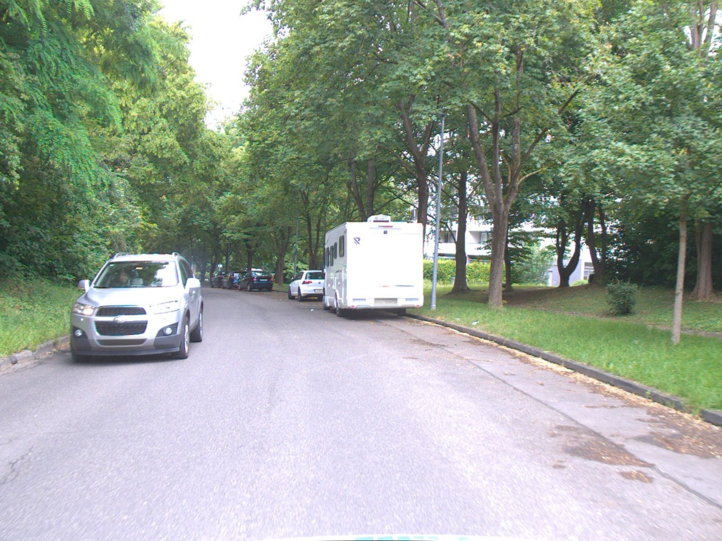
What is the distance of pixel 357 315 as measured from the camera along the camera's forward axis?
23.8m

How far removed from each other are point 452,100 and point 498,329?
500cm

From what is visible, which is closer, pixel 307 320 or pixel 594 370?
pixel 594 370

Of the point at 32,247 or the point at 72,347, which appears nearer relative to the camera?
the point at 72,347

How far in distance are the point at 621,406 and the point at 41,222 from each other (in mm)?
13475

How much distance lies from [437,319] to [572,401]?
458 inches

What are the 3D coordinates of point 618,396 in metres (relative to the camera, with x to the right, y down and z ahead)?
(3.12, 1.46, 8.77)

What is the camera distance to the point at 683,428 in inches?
279

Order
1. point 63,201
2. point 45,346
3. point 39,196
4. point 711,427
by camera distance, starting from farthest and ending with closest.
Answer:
point 63,201, point 39,196, point 45,346, point 711,427

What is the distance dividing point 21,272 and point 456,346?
1198 centimetres

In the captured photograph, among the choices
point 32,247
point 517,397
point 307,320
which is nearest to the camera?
point 517,397

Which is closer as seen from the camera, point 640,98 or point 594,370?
point 594,370

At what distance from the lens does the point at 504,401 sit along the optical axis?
8522 millimetres

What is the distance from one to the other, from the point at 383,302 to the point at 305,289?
13994mm

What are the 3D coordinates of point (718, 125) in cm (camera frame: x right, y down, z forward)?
(629, -244, 1270)

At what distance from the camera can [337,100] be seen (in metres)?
19.3

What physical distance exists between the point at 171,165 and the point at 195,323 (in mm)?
28731

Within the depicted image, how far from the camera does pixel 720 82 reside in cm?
1343

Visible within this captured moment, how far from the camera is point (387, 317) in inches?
892

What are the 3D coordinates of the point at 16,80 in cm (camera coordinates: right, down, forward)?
(-627, -329, 1333)

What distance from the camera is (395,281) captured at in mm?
21392

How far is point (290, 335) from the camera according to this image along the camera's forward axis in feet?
55.2

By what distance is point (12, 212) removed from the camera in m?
16.3
